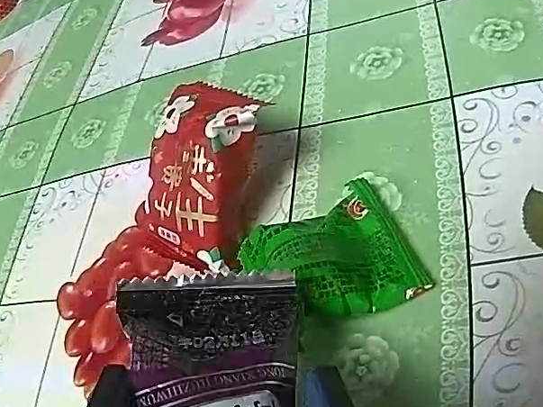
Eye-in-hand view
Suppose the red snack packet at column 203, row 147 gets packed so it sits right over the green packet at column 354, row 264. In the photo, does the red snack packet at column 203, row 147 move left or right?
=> right
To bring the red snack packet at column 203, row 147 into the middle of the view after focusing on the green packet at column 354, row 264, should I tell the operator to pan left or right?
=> left
